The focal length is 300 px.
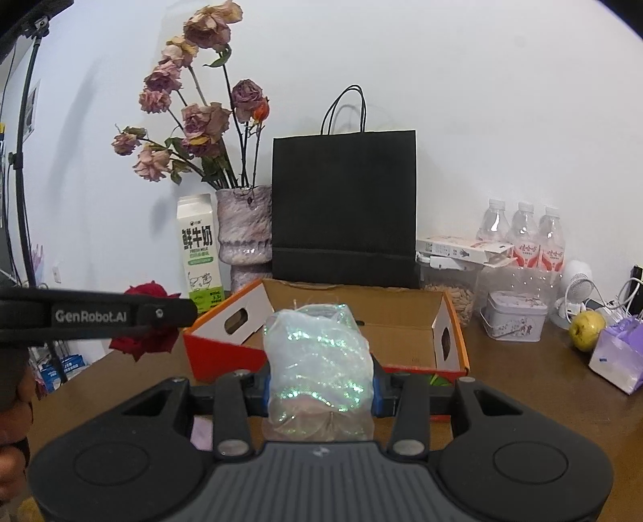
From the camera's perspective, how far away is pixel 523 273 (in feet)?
1.524

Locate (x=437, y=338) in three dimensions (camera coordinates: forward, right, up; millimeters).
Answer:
(430, 175, -75)

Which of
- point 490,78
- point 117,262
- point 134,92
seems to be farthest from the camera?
point 117,262

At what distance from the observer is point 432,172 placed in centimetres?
51.3

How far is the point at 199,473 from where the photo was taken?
1.78 inches

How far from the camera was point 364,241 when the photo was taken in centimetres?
48.1

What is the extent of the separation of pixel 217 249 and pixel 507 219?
0.576 metres

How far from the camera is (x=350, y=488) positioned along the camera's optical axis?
44 millimetres

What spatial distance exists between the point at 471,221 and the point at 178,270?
751mm

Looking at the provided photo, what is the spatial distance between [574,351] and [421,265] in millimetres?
320

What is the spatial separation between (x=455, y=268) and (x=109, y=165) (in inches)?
41.34

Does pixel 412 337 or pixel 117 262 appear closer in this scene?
pixel 412 337

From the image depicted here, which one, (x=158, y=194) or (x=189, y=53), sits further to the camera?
(x=158, y=194)

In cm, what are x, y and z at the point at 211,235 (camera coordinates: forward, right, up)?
(54.0, -21.3, 10.4)

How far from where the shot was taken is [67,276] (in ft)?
3.427

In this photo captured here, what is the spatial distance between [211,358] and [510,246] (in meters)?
0.472

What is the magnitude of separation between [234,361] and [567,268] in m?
0.603

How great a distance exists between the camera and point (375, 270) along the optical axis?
1.602 feet

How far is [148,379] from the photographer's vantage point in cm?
35.8

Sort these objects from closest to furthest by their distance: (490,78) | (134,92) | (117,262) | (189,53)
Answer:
(189,53) < (490,78) < (134,92) < (117,262)

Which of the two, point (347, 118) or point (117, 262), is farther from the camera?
point (117, 262)

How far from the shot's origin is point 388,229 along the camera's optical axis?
0.461 metres

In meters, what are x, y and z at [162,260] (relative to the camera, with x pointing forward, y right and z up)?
(0.788, -0.470, 0.086)
